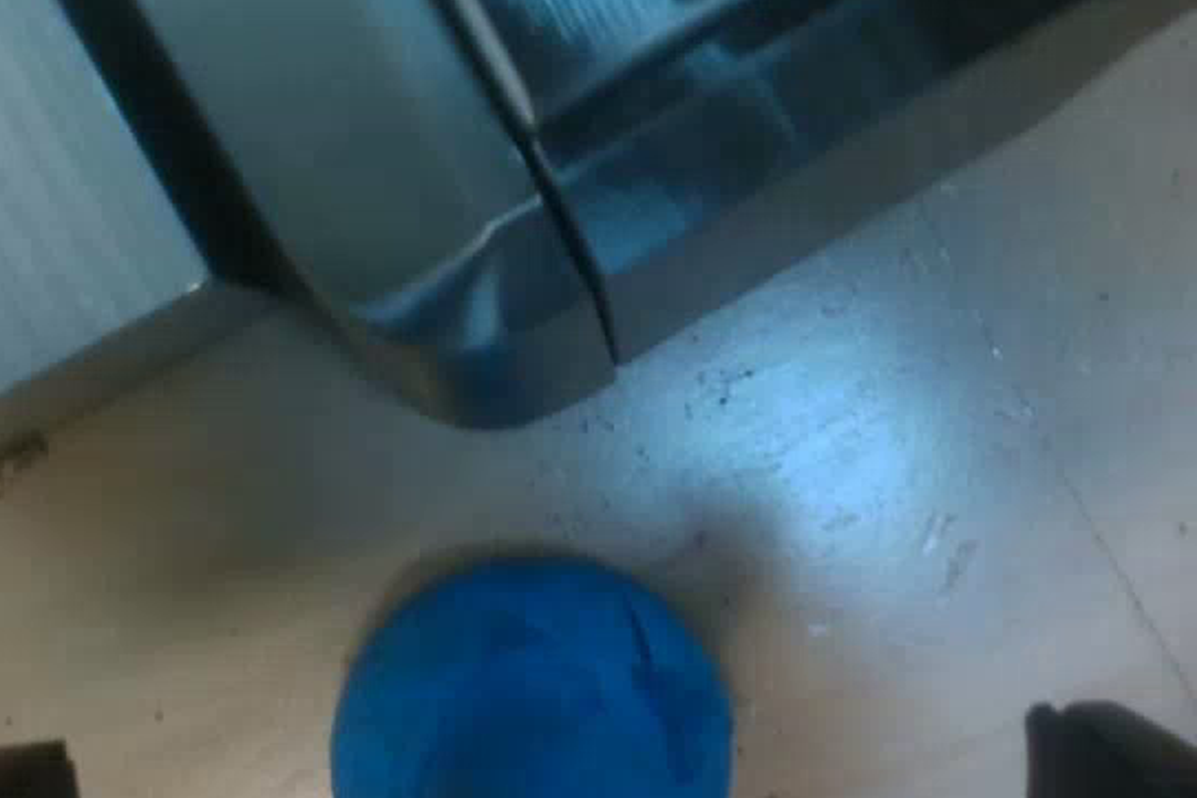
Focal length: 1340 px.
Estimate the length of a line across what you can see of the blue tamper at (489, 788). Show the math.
Physical span ≈ 4.8 cm
Edges: (334, 788), (727, 788)
Apparent span = 727 − 334 = 393 px
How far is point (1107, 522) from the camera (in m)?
0.175
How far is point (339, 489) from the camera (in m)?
0.171
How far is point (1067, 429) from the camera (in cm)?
17.3
